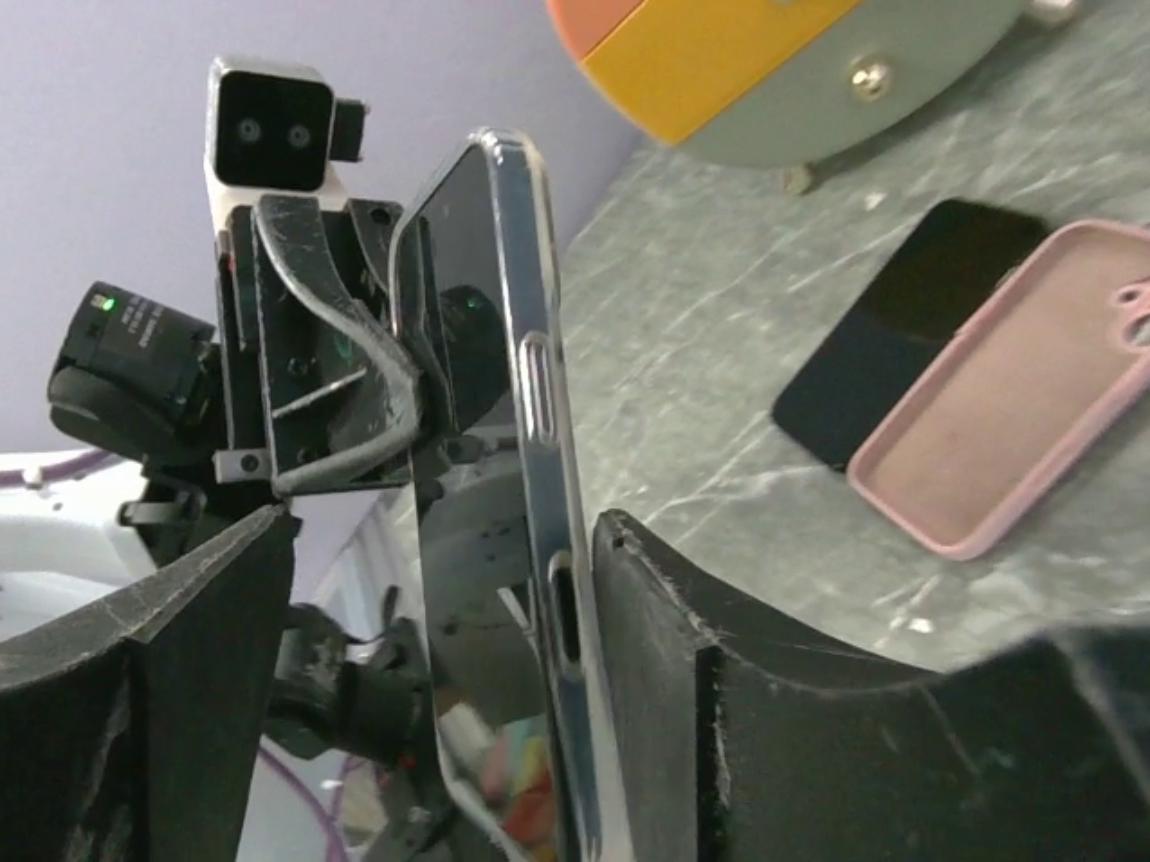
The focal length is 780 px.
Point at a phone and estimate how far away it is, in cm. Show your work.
Position in the image: (972, 240)
Opposite edges: (798, 442), (1001, 208)
Size in pixels = √((1001 − 798)² + (442 − 208)²) = 310 px
Physical size ≈ 14.7 cm
Depth = focal length × physical size / size in pixels = 780 × 14.7 / 310 = 37.0 cm
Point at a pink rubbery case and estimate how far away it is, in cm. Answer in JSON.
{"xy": [1109, 302], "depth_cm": 31.8}
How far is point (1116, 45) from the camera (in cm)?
37.4
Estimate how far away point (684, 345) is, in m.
0.545
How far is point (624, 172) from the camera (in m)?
0.741
